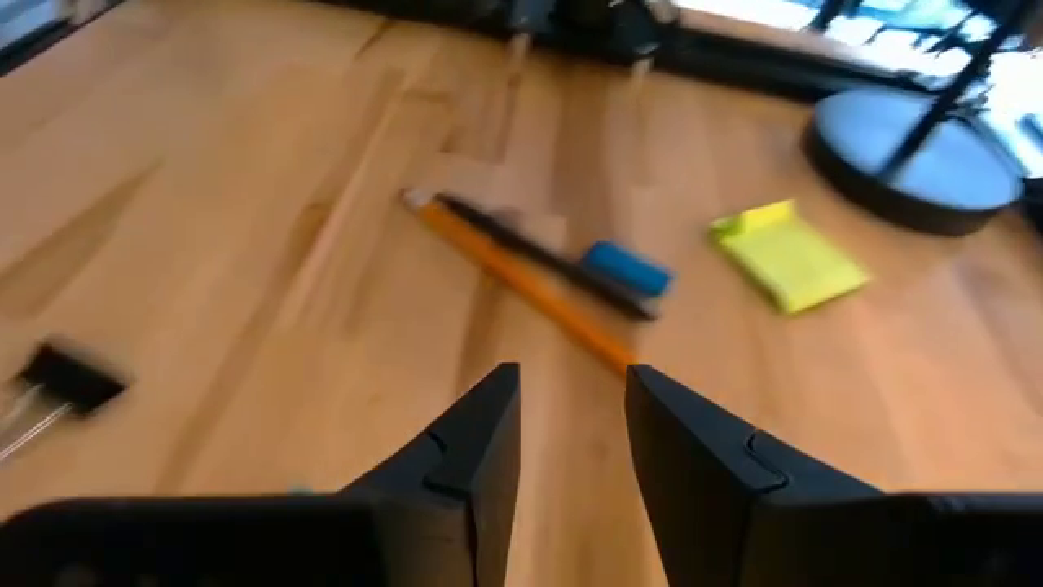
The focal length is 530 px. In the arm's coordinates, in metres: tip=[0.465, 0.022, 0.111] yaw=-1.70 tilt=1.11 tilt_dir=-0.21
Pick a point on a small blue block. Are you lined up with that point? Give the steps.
Small blue block: pixel (607, 260)
Spot straight below the gripper: (508, 559)
Gap right in the image ≈ 0.049 m
Gap up in the image ≈ 0.156 m
Image right, in the arm's axes = (cos(yaw), sin(yaw)) = (cos(-1.70), sin(-1.70)) = (-0.129, -0.992)
Image up, in the arm's axes = (-sin(yaw), cos(yaw)) = (0.992, -0.129)
Move = gap right · image right + gap up · image up = 0.049 · (-0.129, -0.992) + 0.156 · (0.992, -0.129) = (0.148, -0.069) m
Goal = tip + move = (0.465, 0.022) + (0.148, -0.069) = (0.613, -0.047) m
Length of the move = √(0.148² + (-0.069)²) = 0.163 m
Lined up (within 0.02 m)? 0.163 ≥ 0.02, so no
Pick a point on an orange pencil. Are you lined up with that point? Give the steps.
Orange pencil: pixel (476, 245)
Spot straight below the gripper: (508, 559)
Gap right in the image ≈ -0.024 m
Gap up in the image ≈ 0.159 m
Image right, in the arm's axes = (cos(yaw), sin(yaw)) = (cos(-1.70), sin(-1.70)) = (-0.129, -0.992)
Image up, in the arm's axes = (-sin(yaw), cos(yaw)) = (0.992, -0.129)
Move = gap right · image right + gap up · image up = -0.024 · (-0.129, -0.992) + 0.159 · (0.992, -0.129) = (0.161, 0.003) m
Goal = tip + move = (0.465, 0.022) + (0.161, 0.003) = (0.626, 0.025) m
Length of the move = √(0.161² + 0.003²) = 0.161 m
Lined up (within 0.02 m)? 0.161 ≥ 0.02, so no
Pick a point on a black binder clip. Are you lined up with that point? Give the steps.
Black binder clip: pixel (62, 380)
Spot straight below the gripper: (508, 559)
Gap right in the image ≈ -0.177 m
Gap up in the image ≈ 0.052 m
Image right, in the arm's axes = (cos(yaw), sin(yaw)) = (cos(-1.70), sin(-1.70)) = (-0.129, -0.992)
Image up, in the arm's axes = (-sin(yaw), cos(yaw)) = (0.992, -0.129)
Move = gap right · image right + gap up · image up = -0.177 · (-0.129, -0.992) + 0.052 · (0.992, -0.129) = (0.074, 0.169) m
Goal = tip + move = (0.465, 0.022) + (0.074, 0.169) = (0.539, 0.191) m
Length of the move = √(0.074² + 0.169²) = 0.184 m
Lined up (within 0.02 m)? 0.184 ≥ 0.02, so no
